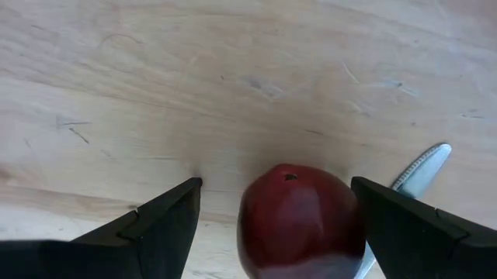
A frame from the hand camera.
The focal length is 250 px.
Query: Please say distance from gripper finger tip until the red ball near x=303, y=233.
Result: Distance is 3.0 cm.
